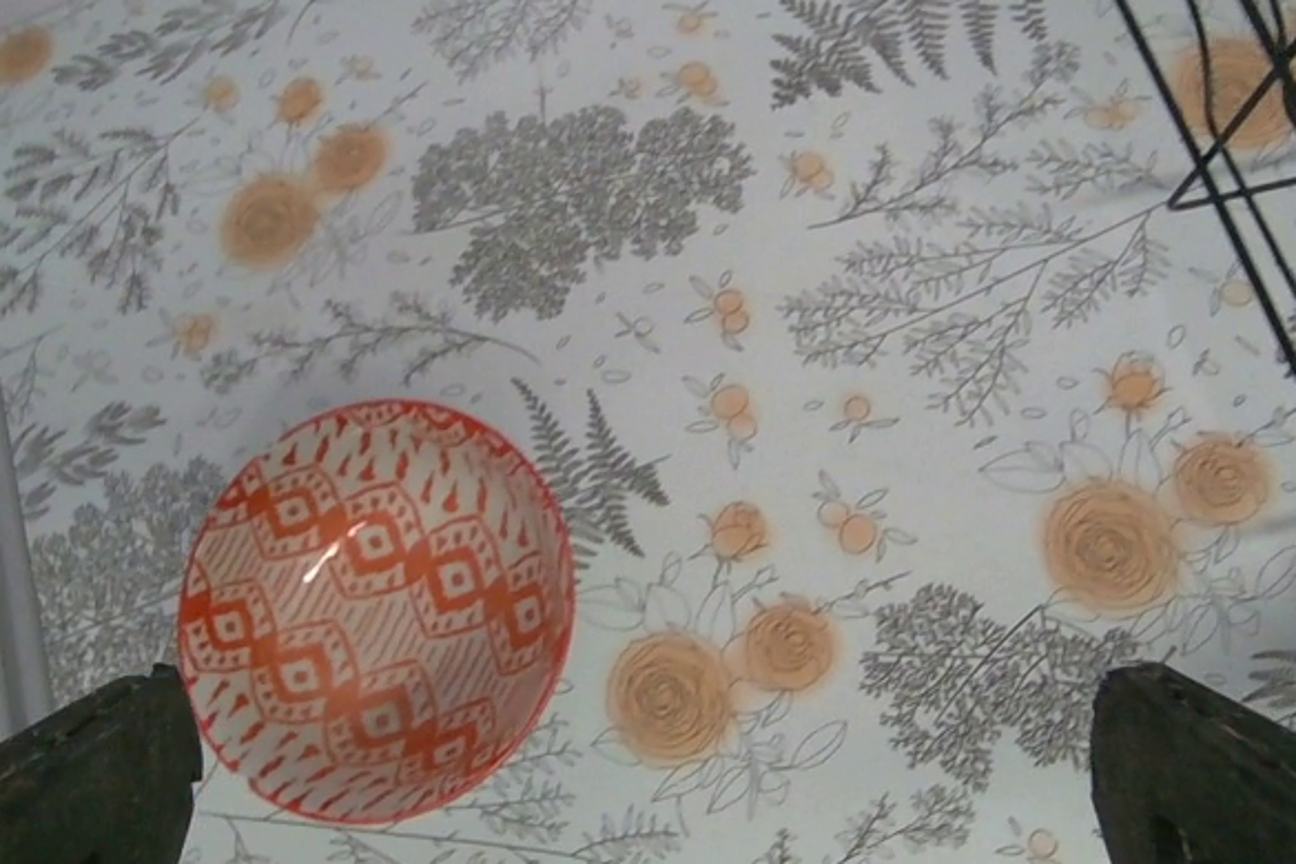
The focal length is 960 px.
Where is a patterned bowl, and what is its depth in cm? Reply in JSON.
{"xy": [373, 612], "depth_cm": 31.7}
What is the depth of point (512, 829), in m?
0.300
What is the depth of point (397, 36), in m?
0.400
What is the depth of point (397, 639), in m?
0.314
